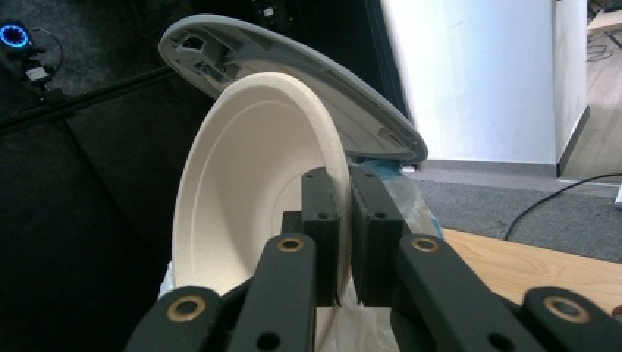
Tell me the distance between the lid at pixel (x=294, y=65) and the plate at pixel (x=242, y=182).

Approximately 79 millimeters.

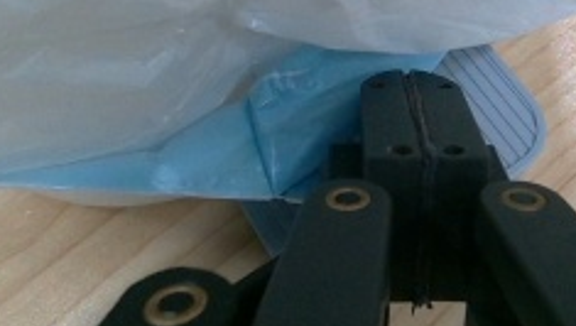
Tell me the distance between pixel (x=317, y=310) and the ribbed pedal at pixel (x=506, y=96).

Approximately 74 millimeters.

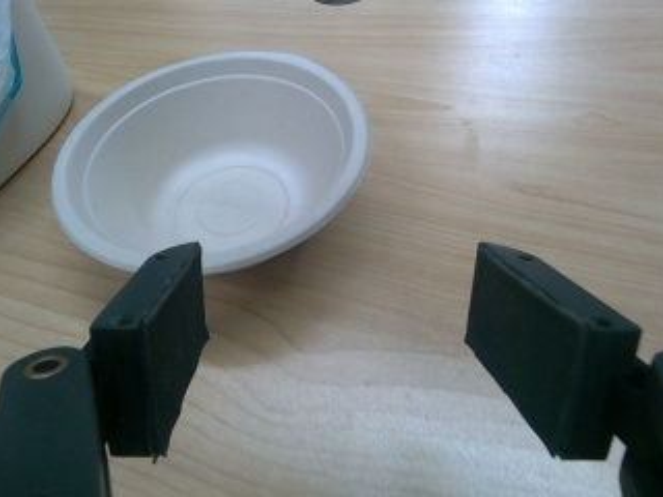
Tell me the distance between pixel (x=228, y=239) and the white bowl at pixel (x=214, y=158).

Approximately 53 millimeters.

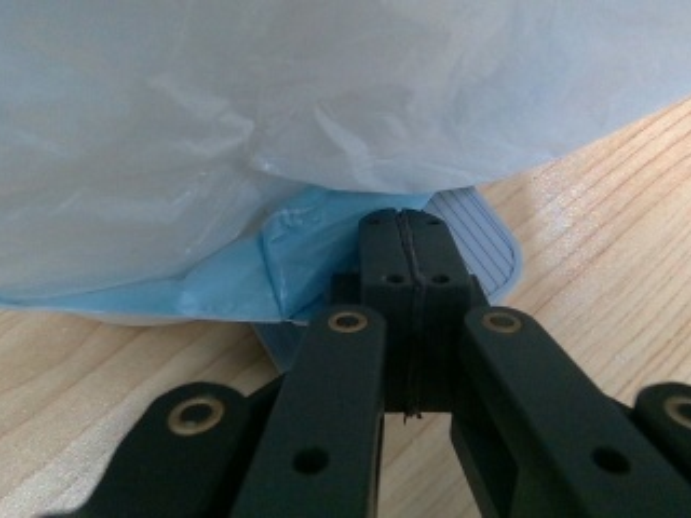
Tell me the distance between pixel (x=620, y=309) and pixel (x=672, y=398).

Approximately 72 millimeters.

